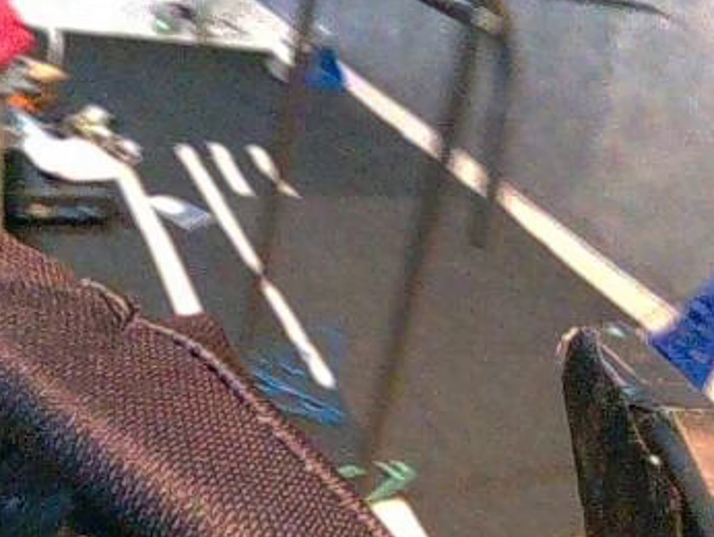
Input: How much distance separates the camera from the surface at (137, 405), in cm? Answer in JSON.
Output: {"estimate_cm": 9.0}
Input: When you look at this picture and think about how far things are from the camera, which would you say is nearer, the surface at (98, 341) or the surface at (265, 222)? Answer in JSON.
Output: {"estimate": "surface at (98, 341)"}
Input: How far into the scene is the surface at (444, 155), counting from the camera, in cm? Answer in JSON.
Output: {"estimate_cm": 66.4}
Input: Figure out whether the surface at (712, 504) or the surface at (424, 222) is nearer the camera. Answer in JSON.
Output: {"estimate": "surface at (712, 504)"}
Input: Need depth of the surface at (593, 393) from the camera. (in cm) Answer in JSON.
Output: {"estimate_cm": 9.3}
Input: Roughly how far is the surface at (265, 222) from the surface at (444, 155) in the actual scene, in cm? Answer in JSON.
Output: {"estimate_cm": 21.4}
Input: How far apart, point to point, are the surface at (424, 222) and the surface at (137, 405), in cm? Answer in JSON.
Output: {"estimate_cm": 59.7}
